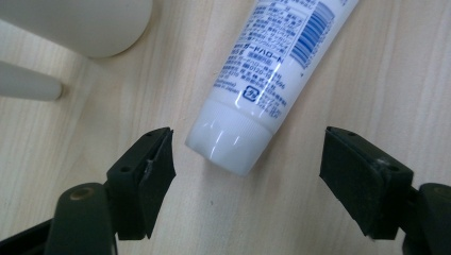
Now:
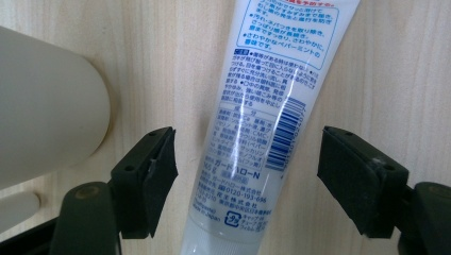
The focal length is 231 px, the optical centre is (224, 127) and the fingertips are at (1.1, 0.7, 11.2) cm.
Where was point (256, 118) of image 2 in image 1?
[289, 13]
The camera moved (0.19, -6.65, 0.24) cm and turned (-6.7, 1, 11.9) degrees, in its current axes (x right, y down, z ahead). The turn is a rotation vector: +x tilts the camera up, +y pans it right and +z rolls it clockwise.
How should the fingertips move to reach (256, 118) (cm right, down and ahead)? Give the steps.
Match in image 1: (289, 13)
Lens distortion: small
Without the rotation = (289, 13) rotated by (6.7, -1, -11.9) degrees = (260, -34)
Parallax in y = -34 − 118 = -152 px
Pixels from centre = -34 − 127 = -161 px
Depth = (focal length × move down − pixels from centre × move ahead) ÷ parallax = (231 × (-6.65) − (-161) × 0.24) ÷ (-152) = (-1536.15 − (-38.64)) ÷ (-152) = -1497.51 ÷ (-152) = 9.9 cm
Right of the camera = (x − centre x) × depth ÷ focal length = (256 − 224) × 9.9 ÷ 231 = 1.4 cm
Down from the camera = (y − centre y) × depth ÷ focal length = (118 − 127) × 9.9 ÷ 231 = -0.4 cm
From the fingertips = (right, down, depth) − fingertips = (1.4, -0.4, 9.9) − (1.1, 0.7, 11.2) = (0.3, -1.1, -1.3) cm
Between the fingers? maybe
